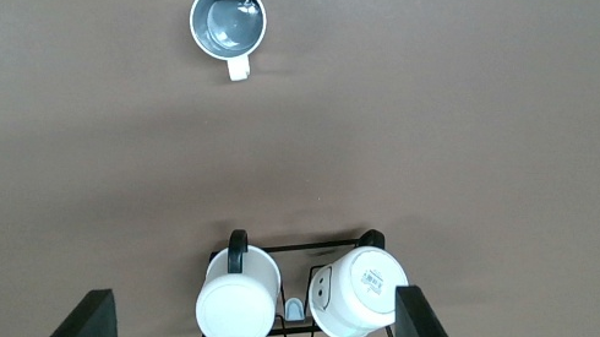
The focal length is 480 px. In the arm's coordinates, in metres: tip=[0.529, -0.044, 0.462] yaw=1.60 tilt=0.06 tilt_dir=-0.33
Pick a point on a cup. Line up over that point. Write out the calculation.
Cup: at (353, 289)
Where the gripper would land: (282, 108)
Error right in the image ≈ 0.074 m
Error up in the image ≈ -0.171 m
Image right, in the arm's axes = (cos(yaw), sin(yaw)) = (cos(1.60), sin(1.60)) = (-0.029, 1.000)
Image up, in the arm's axes = (-sin(yaw), cos(yaw)) = (-1.000, -0.029)
Move = error right * image right + error up * image up = 0.074 * (-0.029, 1.000) + (-0.171) * (-1.000, -0.029) = (0.169, 0.079) m
New position = tip + move = (0.529, -0.044) + (0.169, 0.079) = (0.698, 0.035) m
Length of the move = sqrt(0.169^2 + 0.079^2) = 0.187 m
Lined up before moving (within 0.02 m)? 0.187 >= 0.02, so no
